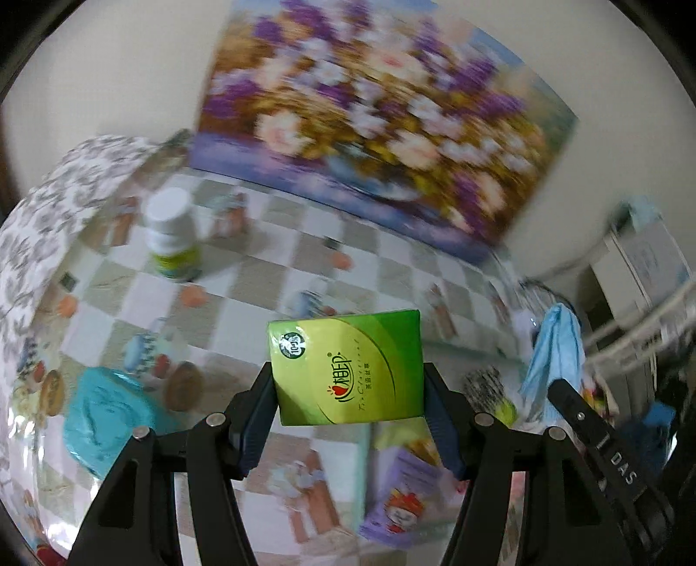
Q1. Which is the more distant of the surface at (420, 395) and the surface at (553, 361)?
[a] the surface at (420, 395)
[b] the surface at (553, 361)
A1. b

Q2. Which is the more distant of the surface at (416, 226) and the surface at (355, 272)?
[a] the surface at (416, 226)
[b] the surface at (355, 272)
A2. a

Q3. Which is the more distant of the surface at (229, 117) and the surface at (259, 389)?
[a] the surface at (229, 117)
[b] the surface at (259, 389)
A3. a

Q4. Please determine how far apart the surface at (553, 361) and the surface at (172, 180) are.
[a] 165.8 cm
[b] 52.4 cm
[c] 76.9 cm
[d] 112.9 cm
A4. b

